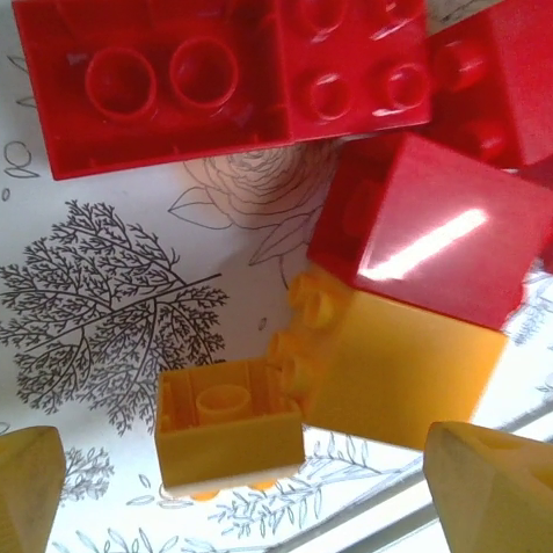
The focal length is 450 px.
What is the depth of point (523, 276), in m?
0.096
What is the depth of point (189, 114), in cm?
8.9
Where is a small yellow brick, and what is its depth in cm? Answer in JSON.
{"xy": [227, 423], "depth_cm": 9.5}
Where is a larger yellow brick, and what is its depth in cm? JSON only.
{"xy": [407, 377], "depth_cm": 9.8}
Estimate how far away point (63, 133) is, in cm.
8.5
